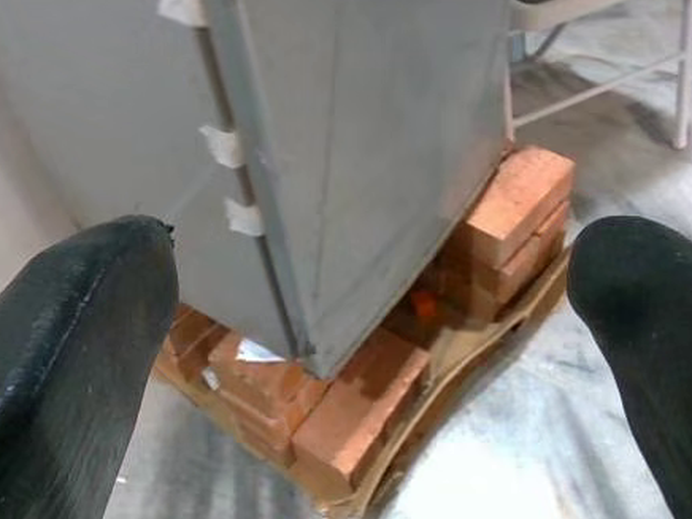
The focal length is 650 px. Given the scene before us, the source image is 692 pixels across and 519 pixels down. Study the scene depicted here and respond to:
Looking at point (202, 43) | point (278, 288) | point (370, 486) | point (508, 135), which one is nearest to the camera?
point (202, 43)

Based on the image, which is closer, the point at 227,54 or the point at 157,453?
the point at 227,54

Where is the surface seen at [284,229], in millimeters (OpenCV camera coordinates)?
(-51, -25, 538)

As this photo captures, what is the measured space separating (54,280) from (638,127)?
1.38 metres

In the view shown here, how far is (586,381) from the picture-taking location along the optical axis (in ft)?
3.01

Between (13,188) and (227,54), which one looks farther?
(13,188)

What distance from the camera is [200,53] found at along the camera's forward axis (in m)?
0.42

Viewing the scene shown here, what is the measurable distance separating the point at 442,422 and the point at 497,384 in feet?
0.32

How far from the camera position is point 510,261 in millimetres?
902

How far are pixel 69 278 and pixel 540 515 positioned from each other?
2.774 feet

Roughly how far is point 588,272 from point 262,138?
15.54 inches

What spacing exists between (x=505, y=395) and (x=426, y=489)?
0.17 metres

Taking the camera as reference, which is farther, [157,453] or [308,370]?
[157,453]

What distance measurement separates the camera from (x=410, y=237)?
0.75 m

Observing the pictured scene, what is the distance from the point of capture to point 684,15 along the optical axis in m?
1.08

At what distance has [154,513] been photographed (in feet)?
2.80

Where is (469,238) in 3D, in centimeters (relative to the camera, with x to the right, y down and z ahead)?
(16.9, -2.9, 89.4)

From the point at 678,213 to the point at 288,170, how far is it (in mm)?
862

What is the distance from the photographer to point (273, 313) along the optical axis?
0.65 metres

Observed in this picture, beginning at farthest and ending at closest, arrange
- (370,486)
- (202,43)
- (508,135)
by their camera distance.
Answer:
1. (508,135)
2. (370,486)
3. (202,43)

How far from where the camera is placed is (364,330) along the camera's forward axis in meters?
0.73

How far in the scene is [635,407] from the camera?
9.1 centimetres

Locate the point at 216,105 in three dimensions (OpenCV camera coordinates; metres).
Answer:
(-0.093, -0.110, 0.455)
